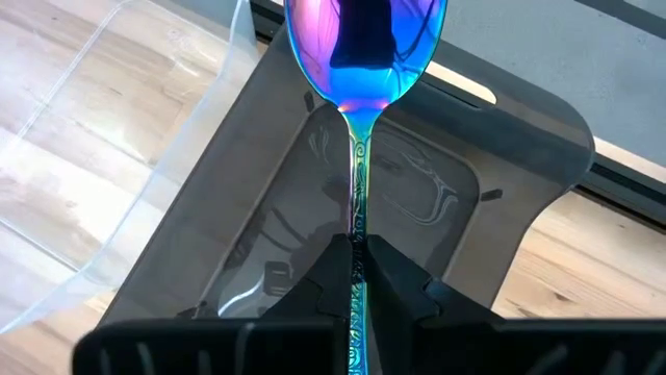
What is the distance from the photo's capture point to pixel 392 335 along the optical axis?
0.08m

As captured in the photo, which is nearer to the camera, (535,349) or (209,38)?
(535,349)

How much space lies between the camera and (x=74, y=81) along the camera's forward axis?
229 millimetres

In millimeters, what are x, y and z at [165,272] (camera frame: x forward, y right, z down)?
(207, -101, 51)

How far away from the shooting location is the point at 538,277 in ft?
0.66

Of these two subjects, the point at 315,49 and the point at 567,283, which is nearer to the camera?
the point at 315,49

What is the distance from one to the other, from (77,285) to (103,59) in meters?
0.15

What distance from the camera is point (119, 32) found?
0.23 meters

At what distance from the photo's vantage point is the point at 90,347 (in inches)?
1.39

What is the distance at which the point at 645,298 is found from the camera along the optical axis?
19.9 cm

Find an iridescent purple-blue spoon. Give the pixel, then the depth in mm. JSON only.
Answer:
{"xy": [364, 42], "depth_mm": 88}

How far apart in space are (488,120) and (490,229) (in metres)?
0.07

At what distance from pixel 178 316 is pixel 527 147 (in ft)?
0.78

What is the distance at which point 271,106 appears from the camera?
0.730 feet

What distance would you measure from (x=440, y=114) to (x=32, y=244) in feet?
0.89

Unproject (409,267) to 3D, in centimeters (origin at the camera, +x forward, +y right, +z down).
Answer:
(8.1, 1.9, 1.9)

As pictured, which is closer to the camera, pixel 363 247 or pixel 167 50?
pixel 363 247

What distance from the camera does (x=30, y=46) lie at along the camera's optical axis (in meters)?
0.23
